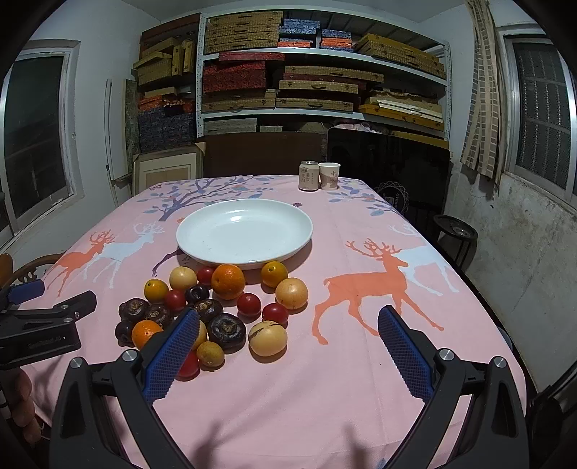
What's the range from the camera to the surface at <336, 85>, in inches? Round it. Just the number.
47
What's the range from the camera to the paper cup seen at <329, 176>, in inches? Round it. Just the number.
27
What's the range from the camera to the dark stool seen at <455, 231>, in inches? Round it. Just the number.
46
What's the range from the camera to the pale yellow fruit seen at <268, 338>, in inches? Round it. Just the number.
8
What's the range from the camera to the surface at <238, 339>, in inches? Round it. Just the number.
9
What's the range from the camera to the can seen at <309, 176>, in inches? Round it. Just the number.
26
